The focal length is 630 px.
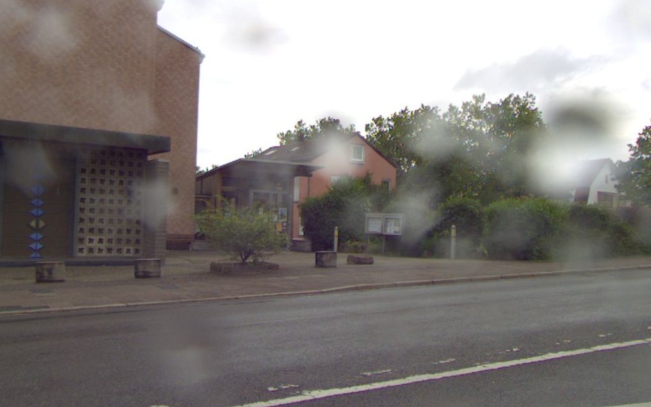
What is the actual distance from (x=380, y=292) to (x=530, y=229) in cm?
1155

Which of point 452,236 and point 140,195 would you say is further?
point 452,236

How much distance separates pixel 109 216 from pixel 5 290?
8811 mm

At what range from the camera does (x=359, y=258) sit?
63.5ft

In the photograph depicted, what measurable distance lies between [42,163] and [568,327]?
1615 centimetres

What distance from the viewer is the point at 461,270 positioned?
53.5 feet

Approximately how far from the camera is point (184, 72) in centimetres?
2809

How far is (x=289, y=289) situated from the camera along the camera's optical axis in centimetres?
1299

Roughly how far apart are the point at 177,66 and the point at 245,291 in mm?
17983

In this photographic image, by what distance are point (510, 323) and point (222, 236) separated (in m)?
9.04

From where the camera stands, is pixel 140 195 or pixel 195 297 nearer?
pixel 195 297

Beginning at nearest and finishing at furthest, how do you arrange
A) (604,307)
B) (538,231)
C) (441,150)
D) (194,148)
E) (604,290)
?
(604,307), (604,290), (538,231), (194,148), (441,150)

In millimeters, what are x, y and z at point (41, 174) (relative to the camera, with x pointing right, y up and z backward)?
(-8681, 857, -18854)

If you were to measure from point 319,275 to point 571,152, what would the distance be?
3904cm

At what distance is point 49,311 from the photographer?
9.85 meters

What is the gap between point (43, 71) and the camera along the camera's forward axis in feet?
72.6

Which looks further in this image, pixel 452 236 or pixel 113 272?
pixel 452 236

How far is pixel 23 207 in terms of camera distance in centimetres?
1853

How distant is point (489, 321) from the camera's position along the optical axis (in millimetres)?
8533

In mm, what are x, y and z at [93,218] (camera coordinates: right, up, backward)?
(-7389, -469, -19662)

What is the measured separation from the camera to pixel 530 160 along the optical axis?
46.9 metres

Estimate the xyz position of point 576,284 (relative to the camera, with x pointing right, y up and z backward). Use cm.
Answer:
(510, -159, -1320)

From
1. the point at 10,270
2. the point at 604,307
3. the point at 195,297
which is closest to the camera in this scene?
the point at 604,307
